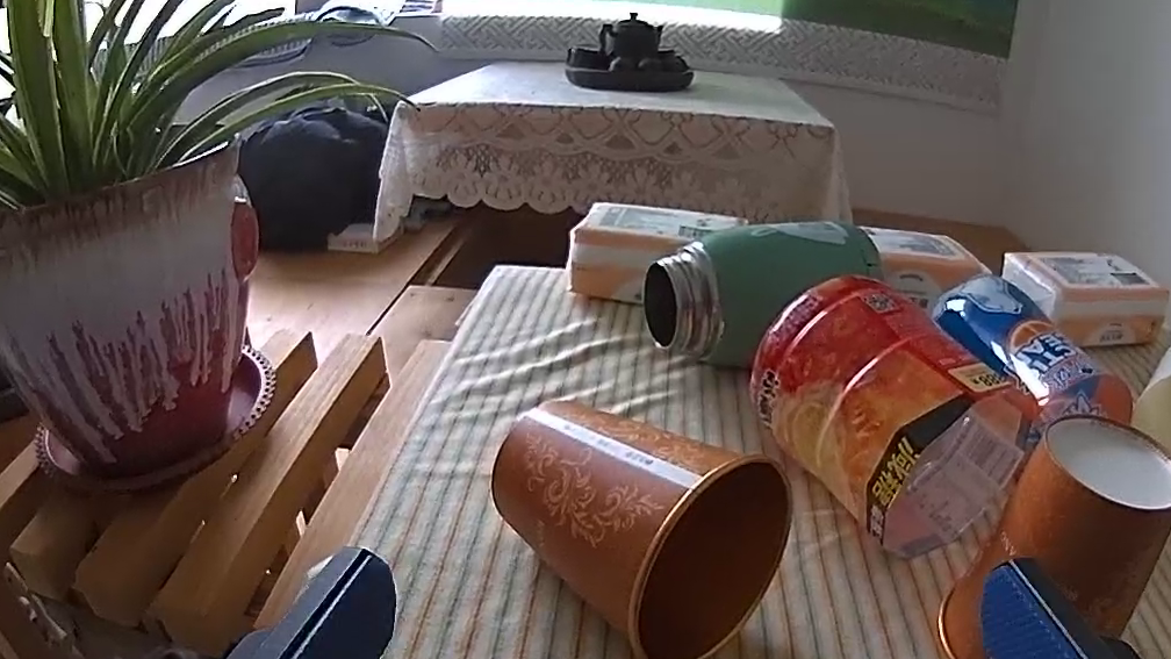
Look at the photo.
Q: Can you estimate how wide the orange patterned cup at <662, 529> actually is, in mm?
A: Approximately 60 mm.
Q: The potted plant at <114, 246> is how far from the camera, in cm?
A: 21.1 cm, roughly.
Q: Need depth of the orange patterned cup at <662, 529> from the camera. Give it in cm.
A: 18.4 cm, roughly.
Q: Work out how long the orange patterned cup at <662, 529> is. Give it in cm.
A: 10.1 cm, roughly.
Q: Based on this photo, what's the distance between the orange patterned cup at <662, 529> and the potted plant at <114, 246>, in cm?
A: 23.6 cm
